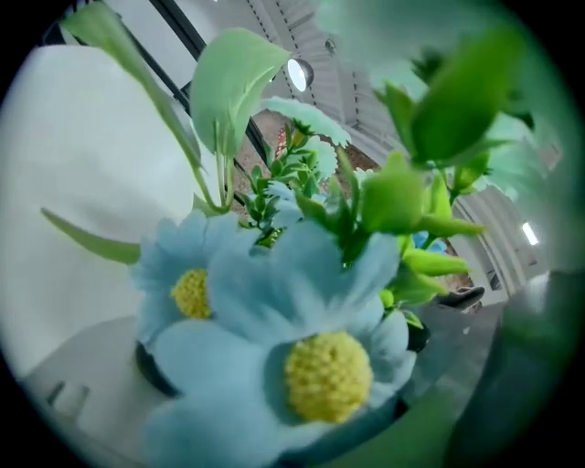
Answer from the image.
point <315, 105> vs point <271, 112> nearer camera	Point <315, 105>
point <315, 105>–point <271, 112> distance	5.3 ft
